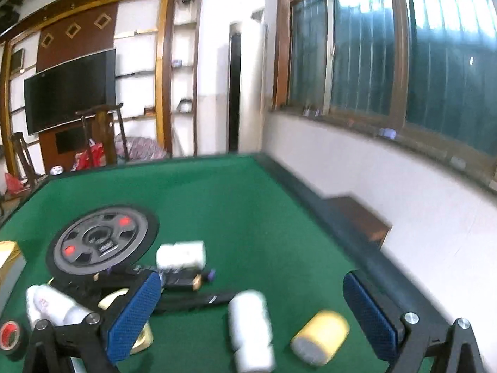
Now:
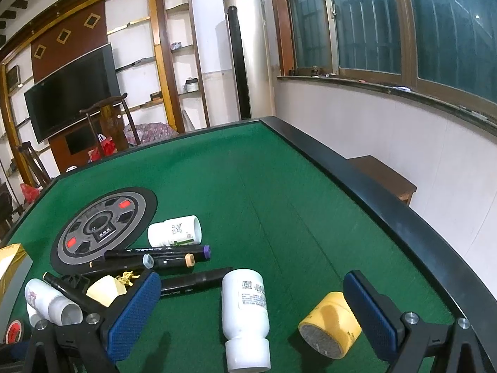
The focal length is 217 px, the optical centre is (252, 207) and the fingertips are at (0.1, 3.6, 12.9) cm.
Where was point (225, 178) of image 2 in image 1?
[223, 209]
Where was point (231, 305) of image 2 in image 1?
[239, 320]
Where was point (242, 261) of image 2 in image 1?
[242, 285]
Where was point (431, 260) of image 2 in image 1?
[401, 296]
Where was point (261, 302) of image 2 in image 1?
[267, 317]
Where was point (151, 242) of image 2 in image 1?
[158, 263]
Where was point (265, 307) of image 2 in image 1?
[270, 321]
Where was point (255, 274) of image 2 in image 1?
[261, 295]
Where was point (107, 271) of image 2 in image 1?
[117, 285]
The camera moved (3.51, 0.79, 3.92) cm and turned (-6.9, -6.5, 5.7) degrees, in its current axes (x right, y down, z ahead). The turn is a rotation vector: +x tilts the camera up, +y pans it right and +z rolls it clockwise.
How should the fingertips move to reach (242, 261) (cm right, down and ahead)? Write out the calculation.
In image 1: (242, 285)
Lens distortion: small
With the camera's turn undone = (242, 285) rotated by (6.9, 6.5, -5.7) degrees = (273, 256)
Disparity in x = 273 - 242 = 31 px
Pixels from centre = 273 - 252 = 21 px
Depth = (focal length * move right - pixels from centre * move ahead) / disparity = (217 * 3.51 - 21 * 3.92) / 31 = (761.67 - 82.32) / 31 = 679.35 / 31 = 21.9 cm
Right of the camera ≈ -1.1 cm
Down from the camera ≈ 5.6 cm
From the fingertips = (right, down, depth) - fingertips = (-1.1, 5.6, 21.9) - (0.1, 3.6, 12.9) = (-1.2, 2.0, 9.0) cm
Would closing now pinch that exact spot? no
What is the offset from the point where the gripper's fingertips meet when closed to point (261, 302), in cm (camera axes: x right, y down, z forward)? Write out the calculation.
In image 1: (267, 317)
Lens distortion: noticeable, but triangulation still works here
With the camera's turn undone = (267, 317) rotated by (6.9, 6.5, -5.7) degrees = (300, 284)
Disparity in x = 300 - 261 = 39 px
Pixels from centre = 300 - 252 = 48 px
Depth = (focal length * move right - pixels from centre * move ahead) / disparity = (217 * 3.51 - 48 * 3.92) / 39 = (761.67 - 188.16) / 39 = 573.51 / 39 = 14.7 cm
Right of the camera ≈ 0.6 cm
Down from the camera ≈ 6.9 cm
From the fingertips = (right, down, depth) - fingertips = (0.6, 6.9, 14.7) - (0.1, 3.6, 12.9) = (0.5, 3.3, 1.8) cm
Would closing now pinch that exact spot? no
